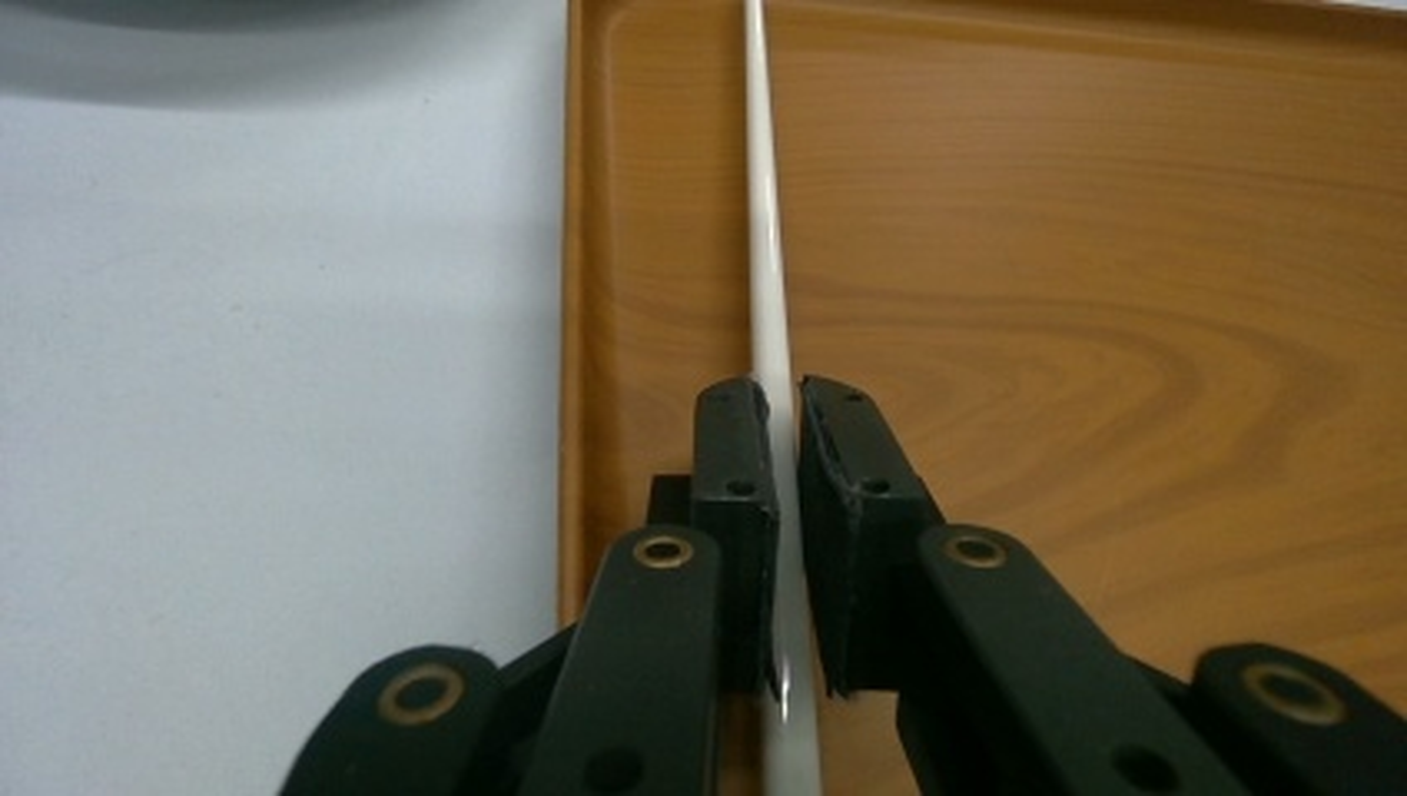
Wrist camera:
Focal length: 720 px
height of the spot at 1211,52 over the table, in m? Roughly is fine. 0.00 meters
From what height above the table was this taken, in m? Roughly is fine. 0.11 meters
